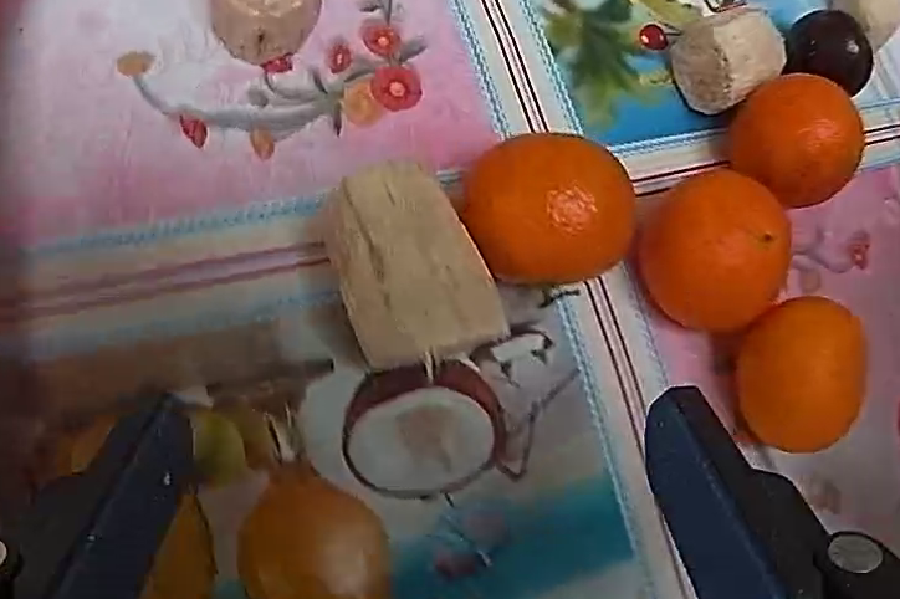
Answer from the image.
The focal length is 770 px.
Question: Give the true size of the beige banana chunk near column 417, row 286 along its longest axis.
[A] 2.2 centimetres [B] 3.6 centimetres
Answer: [B]

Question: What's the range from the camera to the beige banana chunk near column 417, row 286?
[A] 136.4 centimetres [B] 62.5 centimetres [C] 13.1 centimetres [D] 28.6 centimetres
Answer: [C]

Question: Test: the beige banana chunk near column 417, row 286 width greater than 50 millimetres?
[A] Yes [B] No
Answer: [B]

